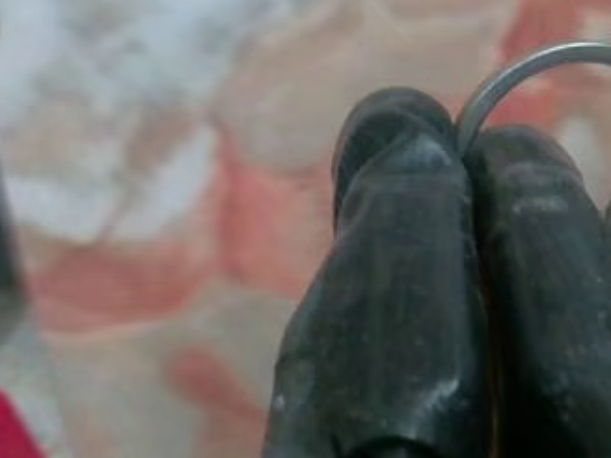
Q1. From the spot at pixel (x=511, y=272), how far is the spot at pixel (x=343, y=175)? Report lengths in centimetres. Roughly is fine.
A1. 3

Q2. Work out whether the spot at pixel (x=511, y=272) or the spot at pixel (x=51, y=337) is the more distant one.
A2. spot at pixel (x=51, y=337)

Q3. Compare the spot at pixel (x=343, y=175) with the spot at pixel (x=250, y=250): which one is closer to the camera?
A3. spot at pixel (x=343, y=175)

